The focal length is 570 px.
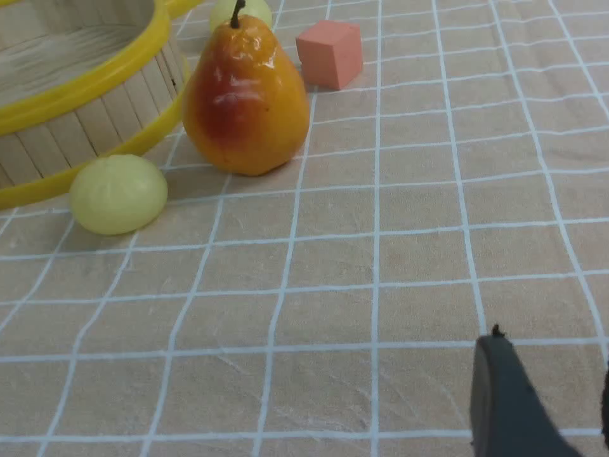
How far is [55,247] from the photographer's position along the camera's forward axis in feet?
1.21

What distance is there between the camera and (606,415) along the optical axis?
0.352ft

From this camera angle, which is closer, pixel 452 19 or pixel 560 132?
pixel 560 132

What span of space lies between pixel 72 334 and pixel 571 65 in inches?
14.77

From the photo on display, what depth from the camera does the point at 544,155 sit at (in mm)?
343

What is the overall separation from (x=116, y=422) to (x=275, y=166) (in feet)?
0.60

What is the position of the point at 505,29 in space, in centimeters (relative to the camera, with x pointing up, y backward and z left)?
(16.3, -46.8, -16.4)

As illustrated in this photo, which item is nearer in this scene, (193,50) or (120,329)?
(120,329)

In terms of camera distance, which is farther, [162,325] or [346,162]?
[346,162]

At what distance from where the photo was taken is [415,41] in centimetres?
48.1

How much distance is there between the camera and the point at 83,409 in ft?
0.89

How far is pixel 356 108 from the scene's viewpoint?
421mm

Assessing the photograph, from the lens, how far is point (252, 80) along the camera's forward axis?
336 millimetres

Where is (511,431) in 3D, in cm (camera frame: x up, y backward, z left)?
(-3.0, -8.2, -3.0)

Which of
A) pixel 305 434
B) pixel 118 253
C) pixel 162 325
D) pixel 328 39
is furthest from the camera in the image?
pixel 328 39

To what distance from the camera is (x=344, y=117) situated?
1.362ft

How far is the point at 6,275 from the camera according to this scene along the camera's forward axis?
1.169ft

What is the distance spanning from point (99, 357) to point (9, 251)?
12.7 cm

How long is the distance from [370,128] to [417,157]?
5.0 centimetres

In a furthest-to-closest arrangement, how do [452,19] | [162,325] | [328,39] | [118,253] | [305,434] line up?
[452,19], [328,39], [118,253], [162,325], [305,434]

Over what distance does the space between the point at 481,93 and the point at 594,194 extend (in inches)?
4.99

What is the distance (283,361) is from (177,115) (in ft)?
0.82

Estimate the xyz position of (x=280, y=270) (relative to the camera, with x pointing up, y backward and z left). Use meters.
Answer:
(-0.023, -0.313, 0.013)
